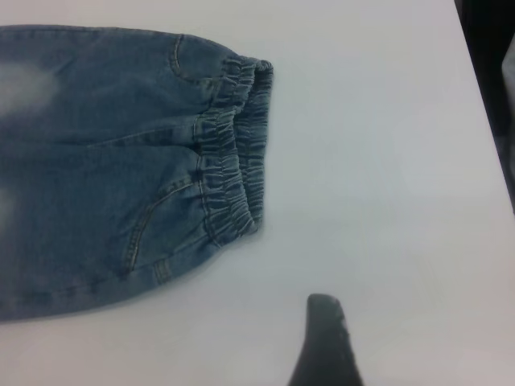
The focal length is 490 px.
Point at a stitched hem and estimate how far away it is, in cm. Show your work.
Pixel: (231, 129)
Edge pixels: (200, 148), (264, 153)
Span in pixels = √((264 − 200)² + (153 − 148)²) = 64 px
Actual span ≈ 6.5 cm
Distance = focal length × actual span ÷ span in pixels = 490 × 6.5 ÷ 64 = 49.8 cm
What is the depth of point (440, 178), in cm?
46.6
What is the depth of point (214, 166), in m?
0.482
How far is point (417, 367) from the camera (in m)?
0.380
